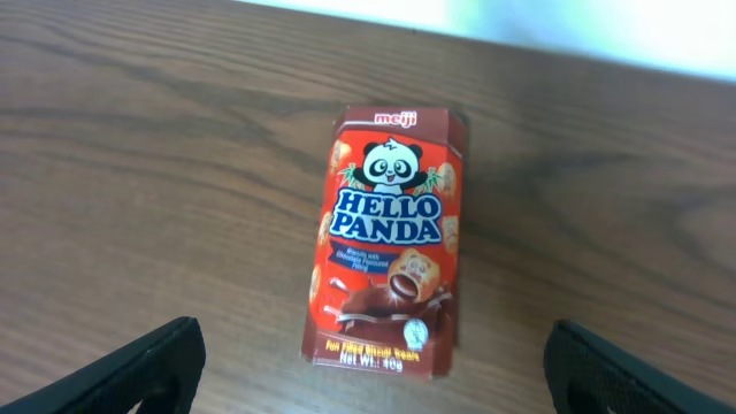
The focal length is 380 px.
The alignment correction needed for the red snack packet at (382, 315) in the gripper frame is 0.006 m right and 0.055 m down.
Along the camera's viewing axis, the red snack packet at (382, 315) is 0.182 m out.
